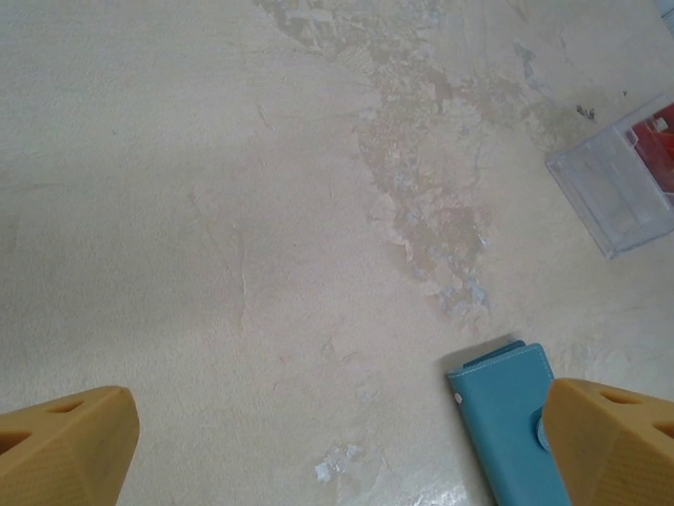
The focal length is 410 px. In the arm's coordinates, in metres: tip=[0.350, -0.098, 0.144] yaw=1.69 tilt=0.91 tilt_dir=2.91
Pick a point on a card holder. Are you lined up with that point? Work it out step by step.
Card holder: pixel (501, 387)
Spot straight below the gripper: (231, 407)
Gap right in the picture: about 0.163 m
Gap up in the picture: about 0.014 m
Picture right, in the arm's axes = (cos(yaw), sin(yaw)) = (cos(1.69), sin(1.69)) = (-0.119, 0.993)
Picture up, in the arm's axes = (-sin(yaw), cos(yaw)) = (-0.993, -0.119)
Move = gap right * picture right + gap up * picture up = 0.163 * (-0.119, 0.993) + 0.014 * (-0.993, -0.119) = (-0.033, 0.160) m
Goal = tip + move = (0.350, -0.098) + (-0.033, 0.160) = (0.317, 0.062) m
Distance to move = sqrt((-0.033)^2 + 0.160^2) = 0.163 m
Lined up (within 0.02 m)? 0.163 >= 0.02, so no
